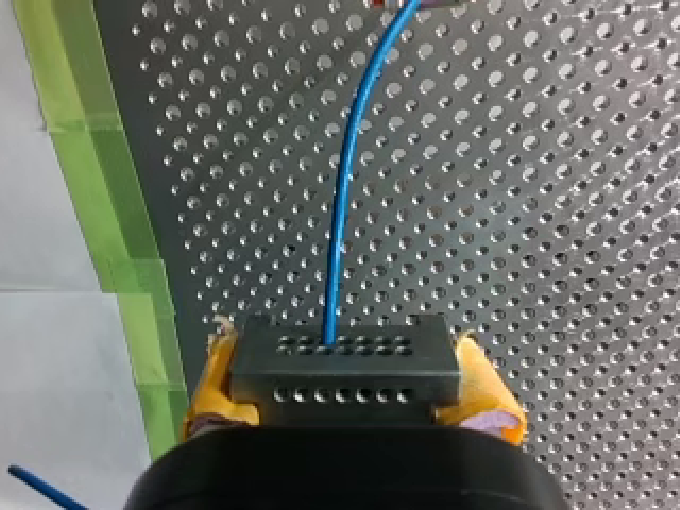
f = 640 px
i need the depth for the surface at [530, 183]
40.7 cm
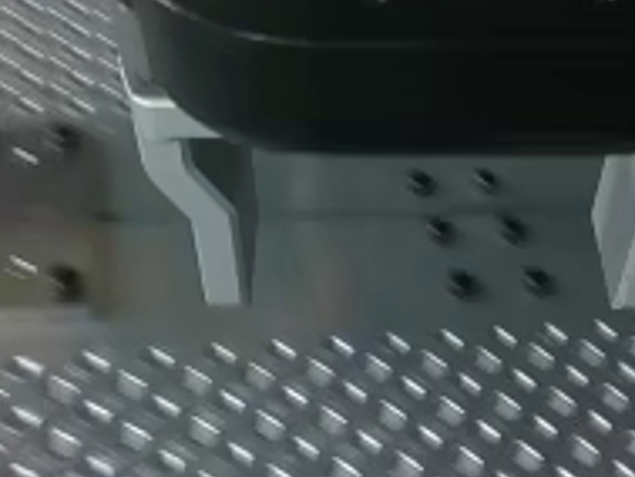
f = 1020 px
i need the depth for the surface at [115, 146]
40.6 cm
